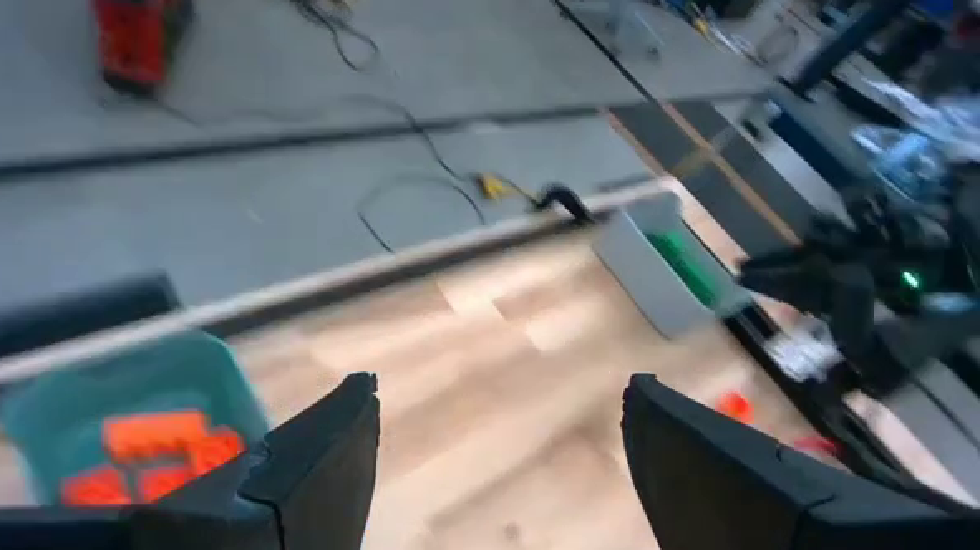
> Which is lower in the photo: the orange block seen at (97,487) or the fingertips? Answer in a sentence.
The orange block seen at (97,487) is lower in the photo.
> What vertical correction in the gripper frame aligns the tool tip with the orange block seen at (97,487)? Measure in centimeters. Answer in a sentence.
Move 19.5 centimetres down.
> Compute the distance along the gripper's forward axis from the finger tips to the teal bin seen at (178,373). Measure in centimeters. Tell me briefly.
About 28.8 centimetres.
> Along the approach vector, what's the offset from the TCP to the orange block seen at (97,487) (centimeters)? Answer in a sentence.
It's 21.1 centimetres.
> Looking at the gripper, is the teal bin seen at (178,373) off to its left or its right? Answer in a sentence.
Pretty sure it's left.
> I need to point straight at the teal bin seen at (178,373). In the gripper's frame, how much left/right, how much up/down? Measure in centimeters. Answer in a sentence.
The gripper should go 23.3 centimetres left and 14.5 centimetres down.
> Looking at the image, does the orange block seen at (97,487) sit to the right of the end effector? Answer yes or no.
no
